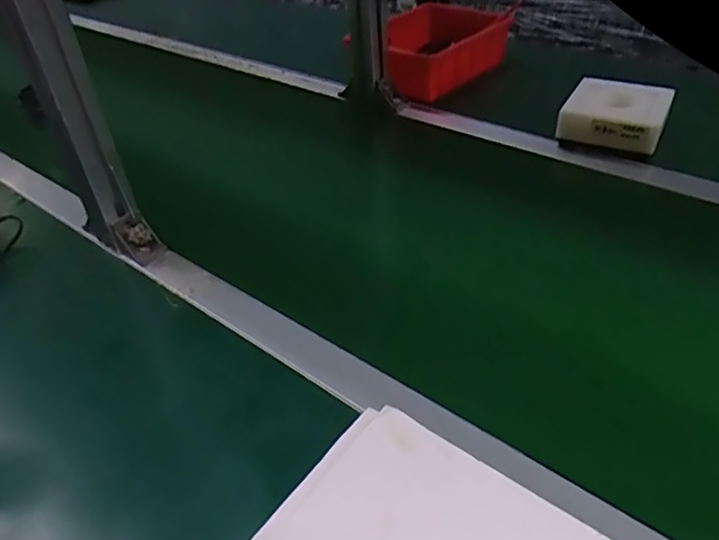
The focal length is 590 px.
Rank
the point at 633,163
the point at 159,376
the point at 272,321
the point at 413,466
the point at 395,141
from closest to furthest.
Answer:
the point at 413,466 < the point at 159,376 < the point at 272,321 < the point at 633,163 < the point at 395,141

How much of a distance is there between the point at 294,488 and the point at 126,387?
0.19m

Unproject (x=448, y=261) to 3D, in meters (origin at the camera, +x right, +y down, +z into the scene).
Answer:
(0.144, -0.014, 0.950)

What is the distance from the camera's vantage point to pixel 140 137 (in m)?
0.65

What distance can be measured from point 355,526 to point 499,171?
2.148 ft

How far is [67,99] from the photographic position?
0.52 meters

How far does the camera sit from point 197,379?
490mm

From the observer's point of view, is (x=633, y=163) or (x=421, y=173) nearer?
(x=633, y=163)

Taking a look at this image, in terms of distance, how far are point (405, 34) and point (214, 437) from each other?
0.80m

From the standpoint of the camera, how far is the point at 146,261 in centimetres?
61.9

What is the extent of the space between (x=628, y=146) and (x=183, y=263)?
0.54 meters

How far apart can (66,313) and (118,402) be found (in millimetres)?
140

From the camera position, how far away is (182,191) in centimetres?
79.8

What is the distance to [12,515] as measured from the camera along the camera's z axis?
1.339ft

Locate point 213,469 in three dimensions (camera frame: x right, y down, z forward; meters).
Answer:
(-0.104, 0.142, 0.420)

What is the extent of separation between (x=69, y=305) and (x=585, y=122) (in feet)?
2.03

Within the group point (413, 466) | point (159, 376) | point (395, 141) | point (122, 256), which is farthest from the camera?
point (395, 141)

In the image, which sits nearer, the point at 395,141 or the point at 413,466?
the point at 413,466

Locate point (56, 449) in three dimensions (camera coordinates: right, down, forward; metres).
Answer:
(-0.227, 0.135, 0.441)

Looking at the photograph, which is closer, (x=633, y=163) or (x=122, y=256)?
(x=122, y=256)

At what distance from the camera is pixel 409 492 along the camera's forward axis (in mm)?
393

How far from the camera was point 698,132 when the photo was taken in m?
1.94

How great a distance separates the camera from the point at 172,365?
1.668 feet
